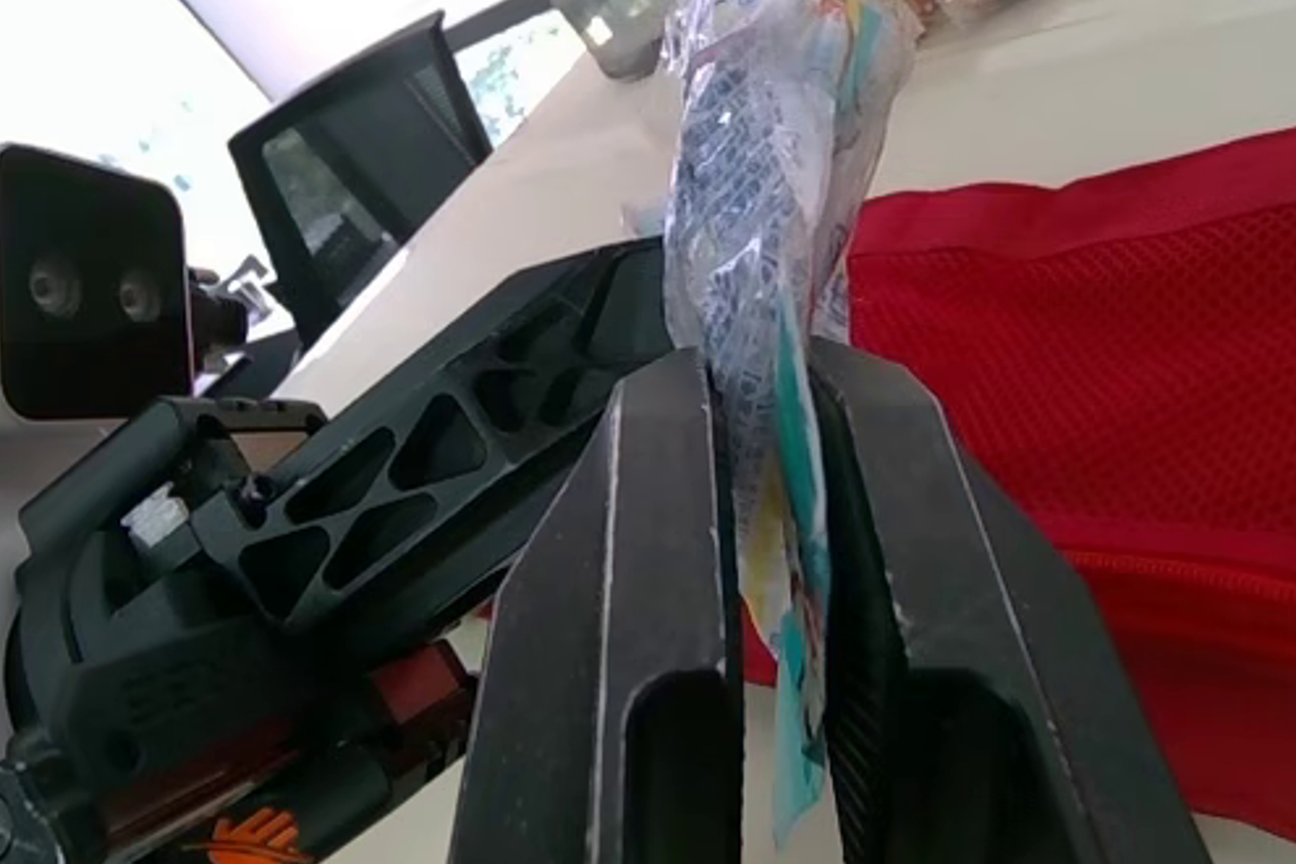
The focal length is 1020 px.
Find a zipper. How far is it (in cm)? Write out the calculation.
Pixel: (1247, 611)
Endpoints: (1262, 655), (1274, 575)
Size in the image = √((1274 - 1262)² + (655 - 575)²) = 81 px
Real size ≈ 1.5 cm
Depth = focal length × real size / size in the image = 1020 × 1.5 / 81 = 18.9 cm
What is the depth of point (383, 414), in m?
0.123
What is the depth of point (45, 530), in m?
0.132
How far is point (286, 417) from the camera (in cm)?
15.2
